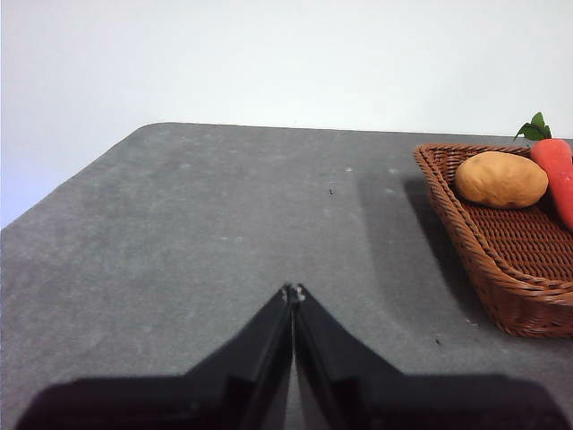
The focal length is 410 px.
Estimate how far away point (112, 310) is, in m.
0.306
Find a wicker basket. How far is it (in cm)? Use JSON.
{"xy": [516, 253], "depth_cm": 37.8}
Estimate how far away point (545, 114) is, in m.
0.743
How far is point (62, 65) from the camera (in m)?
0.695
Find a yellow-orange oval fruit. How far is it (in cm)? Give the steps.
Position in the image: (496, 179)
Edges: (496, 207), (506, 153)
Apparent size = sqrt((506 - 496)^2 + (207 - 153)^2) = 55 px
Actual size ≈ 6.0 cm
Depth = focal length * actual size / apparent size = 410 * 6.0 / 55 = 44.7 cm
